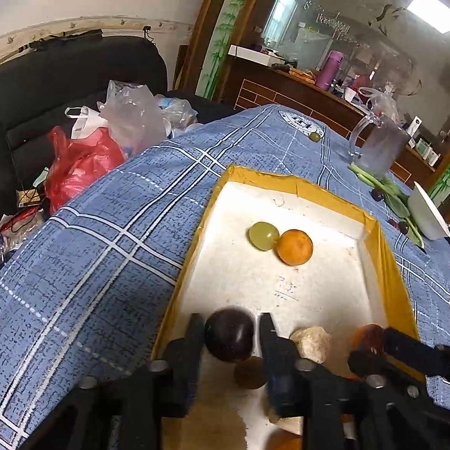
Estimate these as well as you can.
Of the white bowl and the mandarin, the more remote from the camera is the white bowl.
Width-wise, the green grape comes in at three centimetres.
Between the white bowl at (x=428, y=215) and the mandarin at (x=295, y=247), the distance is thirty-eight centimetres.
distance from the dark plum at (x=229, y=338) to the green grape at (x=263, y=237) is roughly ten centimetres
